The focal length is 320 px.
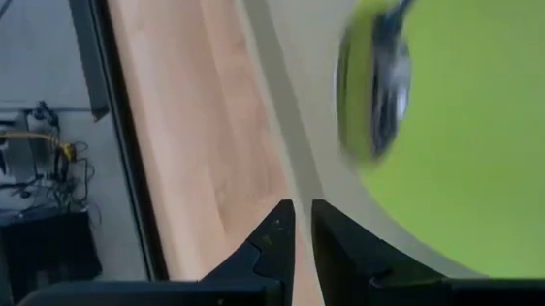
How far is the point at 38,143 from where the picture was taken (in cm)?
247.3

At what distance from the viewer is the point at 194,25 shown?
0.350m

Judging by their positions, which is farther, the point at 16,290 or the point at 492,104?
the point at 16,290

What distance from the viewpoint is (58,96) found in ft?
7.801

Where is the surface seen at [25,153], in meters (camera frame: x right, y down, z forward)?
(-1.952, 0.004, 2.493)

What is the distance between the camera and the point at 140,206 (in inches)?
15.71

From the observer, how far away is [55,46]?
2.356 metres

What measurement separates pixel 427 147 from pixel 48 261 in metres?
2.552

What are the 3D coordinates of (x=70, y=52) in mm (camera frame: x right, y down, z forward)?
(-1433, -711, 2243)

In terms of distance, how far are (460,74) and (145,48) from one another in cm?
35.2

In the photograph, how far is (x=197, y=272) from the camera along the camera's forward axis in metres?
0.368

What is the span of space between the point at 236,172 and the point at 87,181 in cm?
229.5

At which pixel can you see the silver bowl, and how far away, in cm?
[386,77], 22.3 cm

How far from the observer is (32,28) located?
2550 millimetres

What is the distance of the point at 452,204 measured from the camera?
21.2 cm

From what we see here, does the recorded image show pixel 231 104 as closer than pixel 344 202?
No

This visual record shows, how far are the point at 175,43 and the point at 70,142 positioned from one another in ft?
7.872
